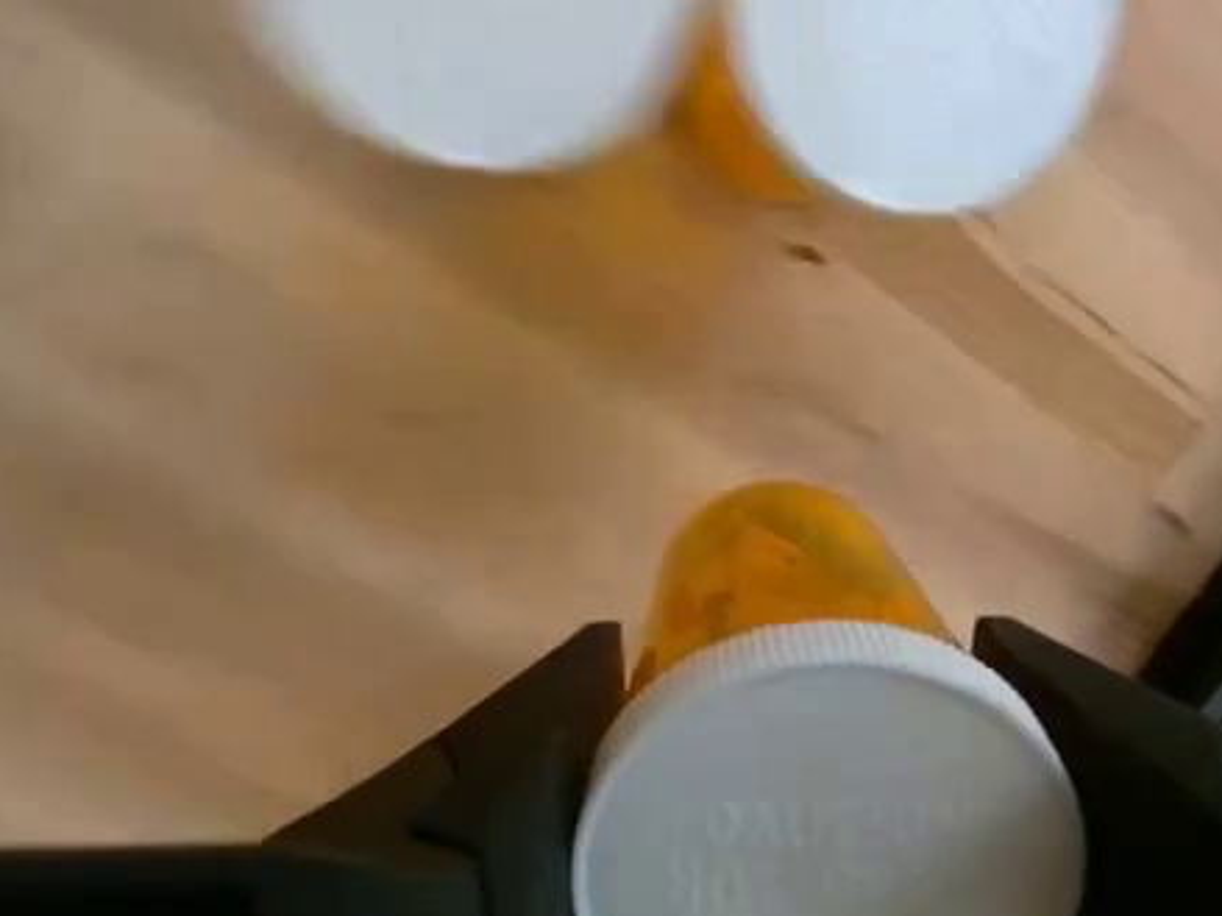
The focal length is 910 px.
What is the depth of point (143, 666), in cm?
17.1
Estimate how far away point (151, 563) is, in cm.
16.6
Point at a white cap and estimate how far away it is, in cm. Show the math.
Pixel: (833, 831)
Opposite edges: (585, 811), (1078, 811)
Size in pixels = 1078 - 585 = 493 px
Actual size ~ 4.0 cm
Distance = focal length * actual size / size in pixels = 910 * 4.0 / 493 = 7.4 cm
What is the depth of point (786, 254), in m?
0.172
